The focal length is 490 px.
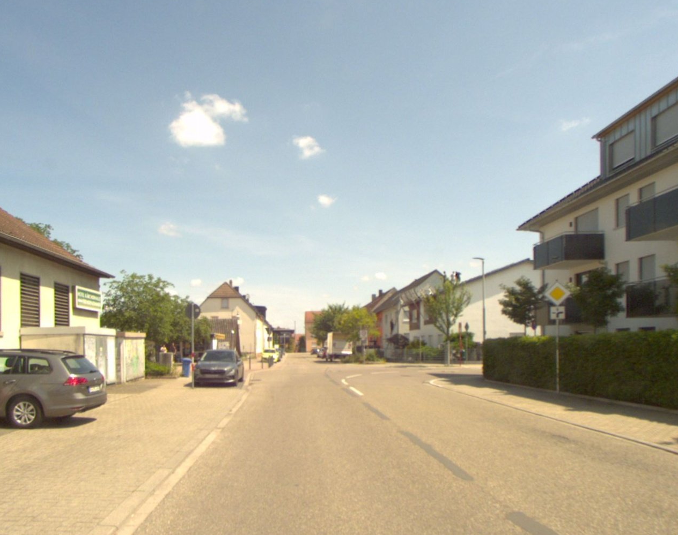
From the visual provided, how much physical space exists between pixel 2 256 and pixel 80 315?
5831mm

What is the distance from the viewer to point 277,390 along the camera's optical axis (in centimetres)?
1800

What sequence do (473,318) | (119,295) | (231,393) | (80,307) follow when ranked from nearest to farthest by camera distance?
(231,393), (80,307), (119,295), (473,318)

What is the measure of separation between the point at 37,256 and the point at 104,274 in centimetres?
522

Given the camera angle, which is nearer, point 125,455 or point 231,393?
point 125,455

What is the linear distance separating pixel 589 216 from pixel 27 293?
80.1ft

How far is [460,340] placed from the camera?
3723 centimetres

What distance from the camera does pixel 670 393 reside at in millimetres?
11897

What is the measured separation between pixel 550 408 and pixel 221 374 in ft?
36.5

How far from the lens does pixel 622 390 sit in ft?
44.3

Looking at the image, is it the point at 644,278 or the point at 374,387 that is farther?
the point at 644,278

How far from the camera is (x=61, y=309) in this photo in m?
18.2

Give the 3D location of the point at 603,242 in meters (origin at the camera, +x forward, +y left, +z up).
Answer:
(23.25, -11.29, 0.81)

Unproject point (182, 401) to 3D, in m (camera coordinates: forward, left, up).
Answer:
(13.88, 4.80, -4.07)

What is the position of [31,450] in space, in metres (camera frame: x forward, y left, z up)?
(6.97, 4.96, -2.92)

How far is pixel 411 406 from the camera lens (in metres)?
12.5

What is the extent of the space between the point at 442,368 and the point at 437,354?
1054 cm

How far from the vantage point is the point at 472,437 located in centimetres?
842

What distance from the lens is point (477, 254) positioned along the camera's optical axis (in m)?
27.4

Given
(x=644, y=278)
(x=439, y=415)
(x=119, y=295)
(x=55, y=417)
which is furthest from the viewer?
(x=119, y=295)

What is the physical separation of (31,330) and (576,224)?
24.6 metres

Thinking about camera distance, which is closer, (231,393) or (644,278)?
(231,393)

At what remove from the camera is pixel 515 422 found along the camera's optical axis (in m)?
10.4
